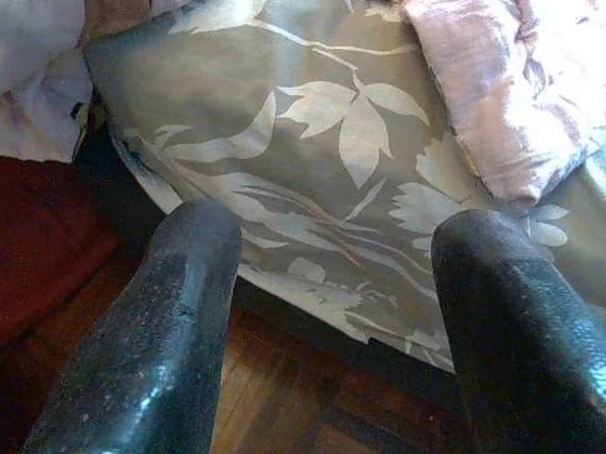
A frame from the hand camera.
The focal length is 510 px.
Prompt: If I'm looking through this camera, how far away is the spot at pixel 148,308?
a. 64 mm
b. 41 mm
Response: a

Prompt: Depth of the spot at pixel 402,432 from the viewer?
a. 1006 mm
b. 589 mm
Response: b

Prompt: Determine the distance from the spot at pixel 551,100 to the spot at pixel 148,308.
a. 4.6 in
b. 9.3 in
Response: b

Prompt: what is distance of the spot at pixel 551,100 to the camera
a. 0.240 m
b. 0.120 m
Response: a

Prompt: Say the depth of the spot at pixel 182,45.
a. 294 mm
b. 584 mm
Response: a

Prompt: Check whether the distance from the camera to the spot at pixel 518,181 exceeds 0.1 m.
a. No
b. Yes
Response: b

